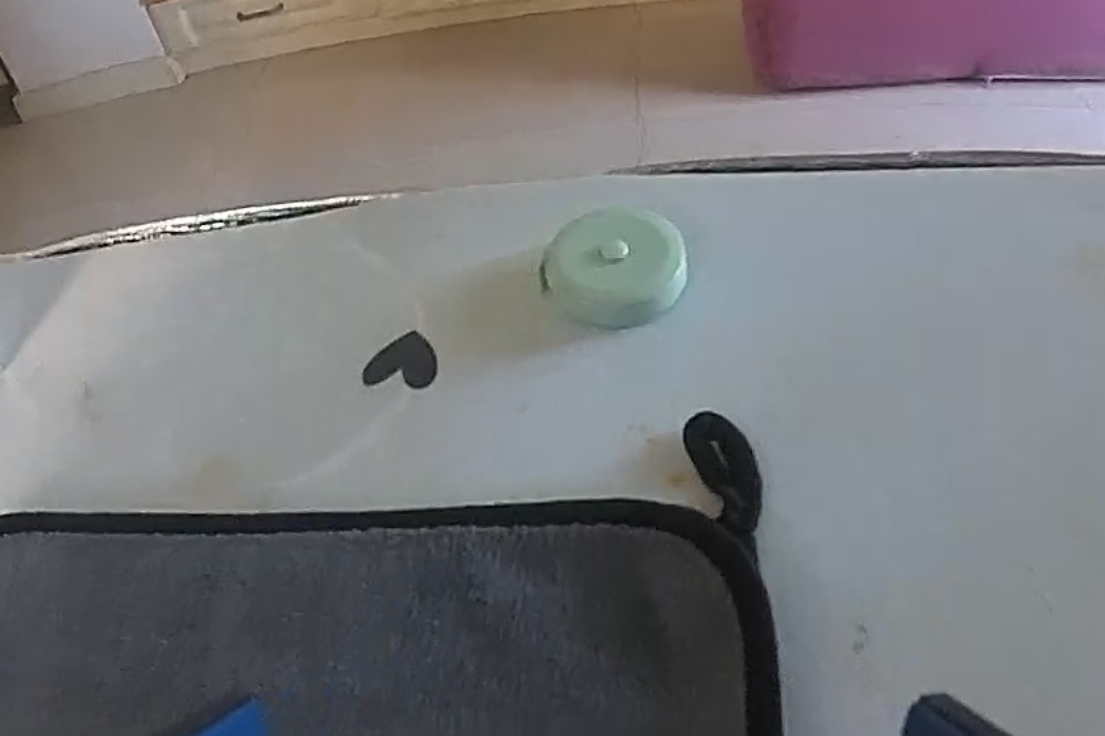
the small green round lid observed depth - 0.334m
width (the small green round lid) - 0.051m
